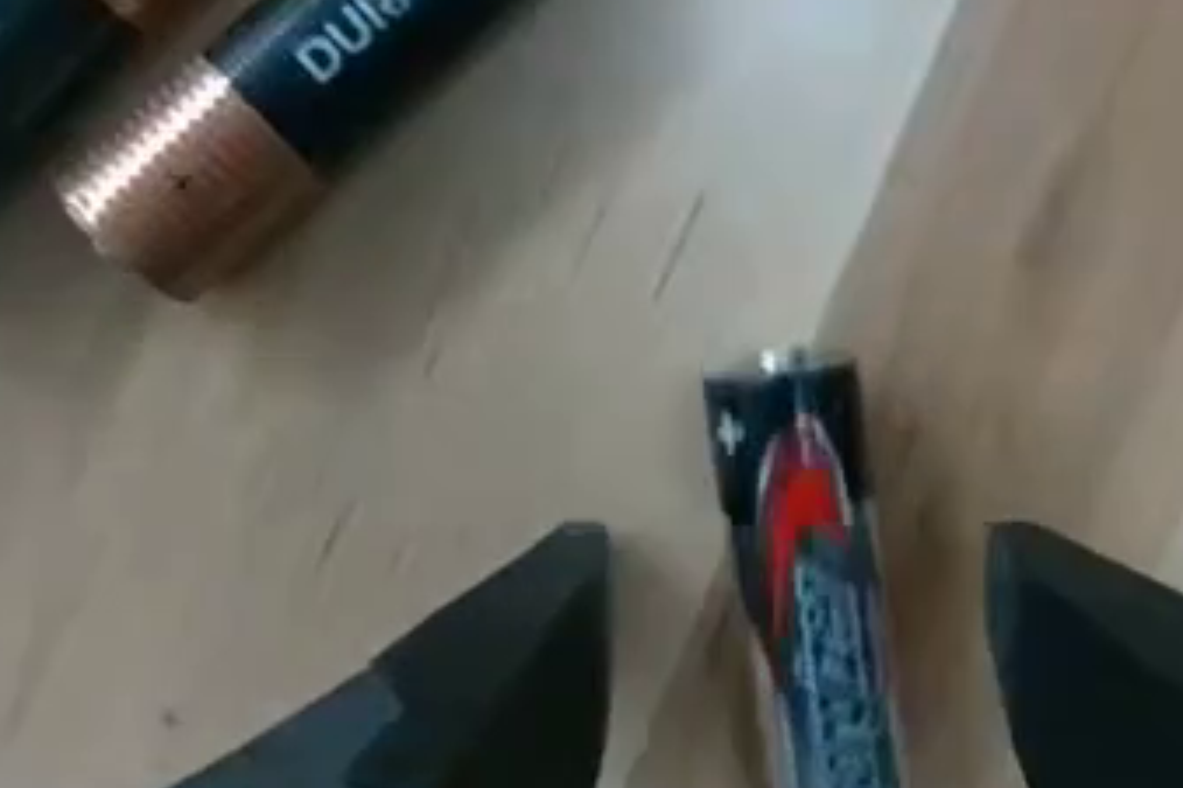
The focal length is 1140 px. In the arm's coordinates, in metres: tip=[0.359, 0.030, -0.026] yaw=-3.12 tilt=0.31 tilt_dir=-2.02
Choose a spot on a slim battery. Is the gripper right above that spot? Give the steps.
Slim battery: pixel (810, 618)
Where the gripper would land: (815, 579)
Offset right in the image ≈ -0.006 m
Offset up in the image ≈ 0.002 m
Image right, in the arm's axes = (cos(yaw), sin(yaw)) = (cos(-3.12), sin(-3.12)) = (-1.000, -0.022)
Image up, in the arm's axes = (-sin(yaw), cos(yaw)) = (0.022, -1.000)
Move = offset right × image right + offset up × image up = -0.006 × (-1.000, -0.022) + 0.002 × (0.022, -1.000) = (0.006, -0.002) m
Target = tip + move = (0.359, 0.030) + (0.006, -0.002) = (0.365, 0.028) m
Length of the move = √(0.006² + (-0.002)²) = 0.006 m
Lined up (within 0.02 m)? 0.006 < 0.02, so yes
